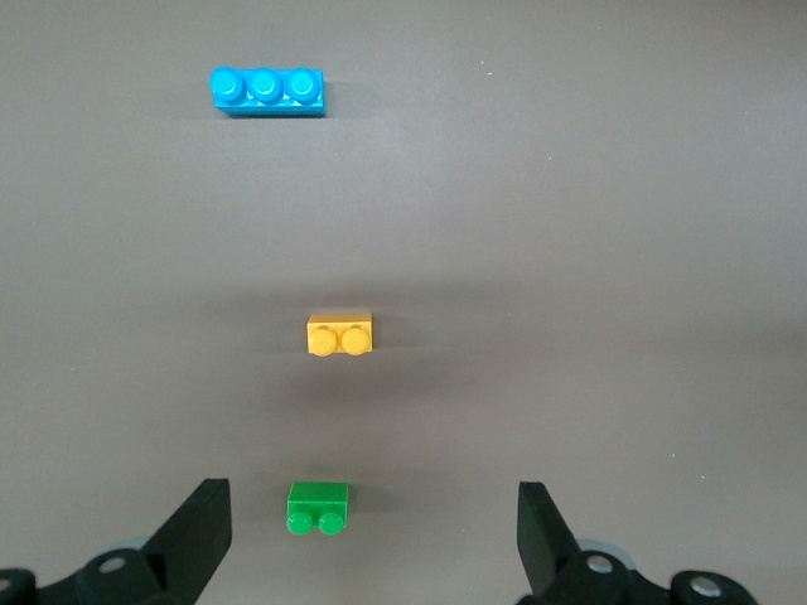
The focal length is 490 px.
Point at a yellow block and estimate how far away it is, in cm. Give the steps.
Pixel: (332, 333)
Edge pixels: (308, 335), (371, 335)
Size in pixels = 371 - 308 = 63 px
Physical size ≈ 6.0 cm
Distance from the camera = focal length · physical size / size in pixels = 490 · 6.0 / 63 = 46.7 cm
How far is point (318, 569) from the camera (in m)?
0.579
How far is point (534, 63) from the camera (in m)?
0.475
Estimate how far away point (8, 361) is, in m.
0.490
